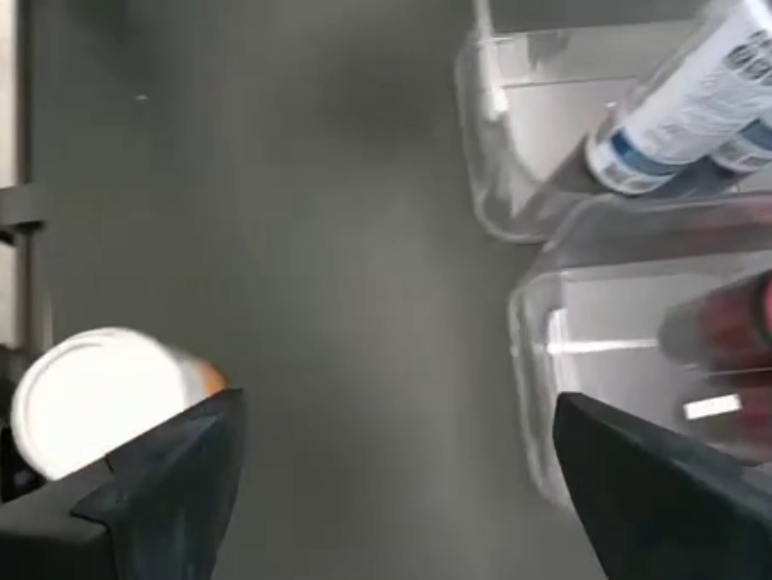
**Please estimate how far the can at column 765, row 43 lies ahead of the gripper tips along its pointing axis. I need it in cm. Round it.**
about 15 cm

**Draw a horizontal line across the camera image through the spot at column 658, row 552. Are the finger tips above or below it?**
above

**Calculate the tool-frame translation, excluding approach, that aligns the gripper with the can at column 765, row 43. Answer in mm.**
157 mm right, 79 mm up

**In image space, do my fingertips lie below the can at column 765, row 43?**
yes

